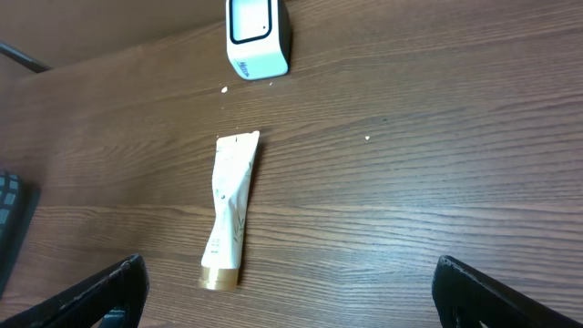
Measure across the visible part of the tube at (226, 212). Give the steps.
True size ≈ 21.9 cm
Opposite edges: (215, 289), (238, 135)
Apparent size = sqrt((238 - 215)^2 + (289 - 135)^2) = 156 px
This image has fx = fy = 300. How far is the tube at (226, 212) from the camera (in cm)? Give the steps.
Distance = focal length * true size / apparent size = 300 * 21.9 / 156 = 42.1 cm
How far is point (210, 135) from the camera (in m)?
0.493
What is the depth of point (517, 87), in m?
0.338
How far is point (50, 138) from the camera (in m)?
0.682
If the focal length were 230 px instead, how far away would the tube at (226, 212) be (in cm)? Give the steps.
Distance = focal length * true size / apparent size = 230 * 21.9 / 156 = 32.3 cm
